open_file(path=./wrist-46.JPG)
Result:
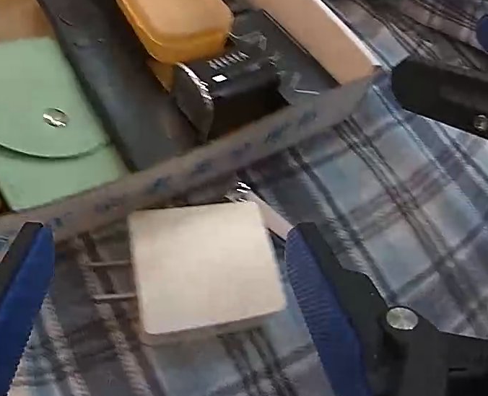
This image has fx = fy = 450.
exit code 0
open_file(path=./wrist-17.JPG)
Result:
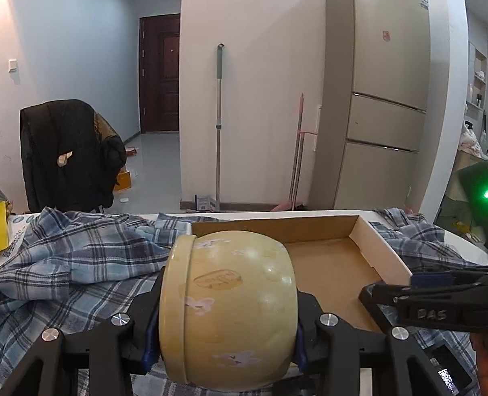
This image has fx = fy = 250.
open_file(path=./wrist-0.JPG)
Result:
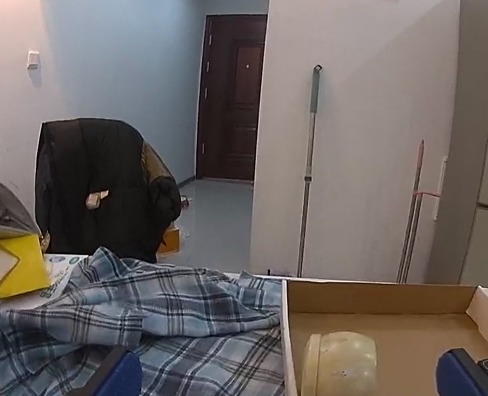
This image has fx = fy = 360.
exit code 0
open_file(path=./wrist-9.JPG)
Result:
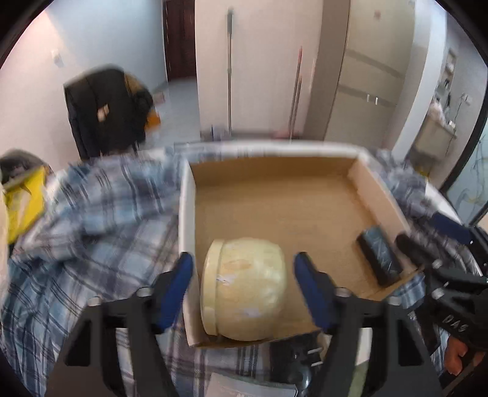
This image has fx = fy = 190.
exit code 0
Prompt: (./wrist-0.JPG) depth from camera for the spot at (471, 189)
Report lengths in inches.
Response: 47.2 inches

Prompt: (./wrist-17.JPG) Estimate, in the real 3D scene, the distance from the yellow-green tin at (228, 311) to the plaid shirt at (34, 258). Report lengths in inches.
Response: 11.2 inches

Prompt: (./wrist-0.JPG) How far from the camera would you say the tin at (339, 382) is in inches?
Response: 7.5 inches

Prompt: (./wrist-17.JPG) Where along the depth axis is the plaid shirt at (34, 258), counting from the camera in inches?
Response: 8.4 inches

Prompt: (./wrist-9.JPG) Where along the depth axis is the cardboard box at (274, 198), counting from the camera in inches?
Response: 8.8 inches

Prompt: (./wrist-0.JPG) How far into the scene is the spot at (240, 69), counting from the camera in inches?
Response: 165.4 inches

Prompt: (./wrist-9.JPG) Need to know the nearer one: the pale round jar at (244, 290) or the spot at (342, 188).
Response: the pale round jar at (244, 290)

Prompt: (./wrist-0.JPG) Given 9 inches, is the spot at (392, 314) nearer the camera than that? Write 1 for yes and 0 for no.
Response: 0

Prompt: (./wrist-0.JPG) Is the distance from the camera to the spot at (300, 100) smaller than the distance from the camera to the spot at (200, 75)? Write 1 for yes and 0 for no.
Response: 1

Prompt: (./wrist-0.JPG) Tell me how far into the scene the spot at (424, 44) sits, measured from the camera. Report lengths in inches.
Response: 57.3 inches

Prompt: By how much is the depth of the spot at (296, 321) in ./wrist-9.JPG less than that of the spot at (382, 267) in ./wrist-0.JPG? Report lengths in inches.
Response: 62.4 inches

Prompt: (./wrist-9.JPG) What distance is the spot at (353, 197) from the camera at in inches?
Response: 9.2 inches

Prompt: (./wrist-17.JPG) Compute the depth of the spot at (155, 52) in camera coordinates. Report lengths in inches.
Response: 136.5 inches

